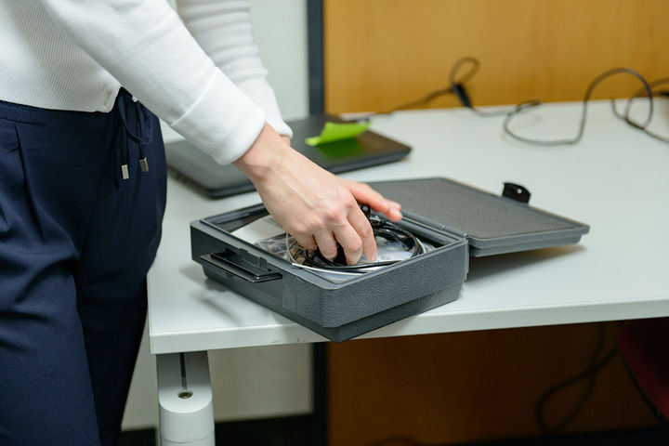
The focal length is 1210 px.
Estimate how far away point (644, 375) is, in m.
1.51
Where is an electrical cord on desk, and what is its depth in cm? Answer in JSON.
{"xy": [583, 109], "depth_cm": 189.9}
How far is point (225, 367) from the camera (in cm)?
207.4
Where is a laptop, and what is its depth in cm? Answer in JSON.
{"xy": [303, 129], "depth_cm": 175.6}
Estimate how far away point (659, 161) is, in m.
1.67
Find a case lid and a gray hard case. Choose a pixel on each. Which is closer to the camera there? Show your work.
Case lid: pixel (479, 216), depth ~ 135.2 cm
Gray hard case: pixel (388, 284), depth ~ 116.5 cm
Compare the depths: 116.5 < 135.2
Answer: gray hard case
